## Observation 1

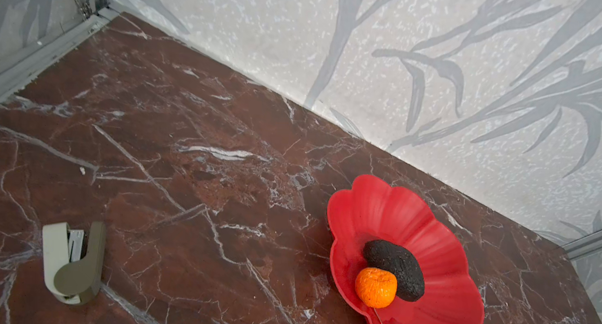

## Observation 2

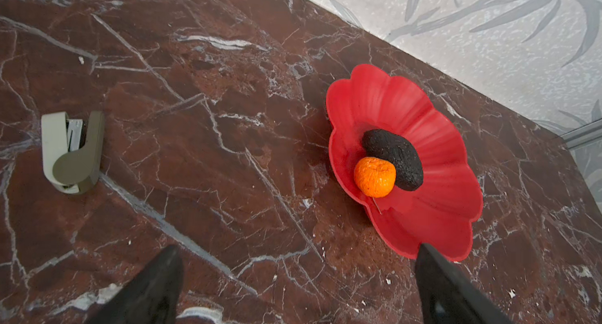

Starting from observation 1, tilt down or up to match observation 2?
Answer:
down
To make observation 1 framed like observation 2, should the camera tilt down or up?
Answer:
down
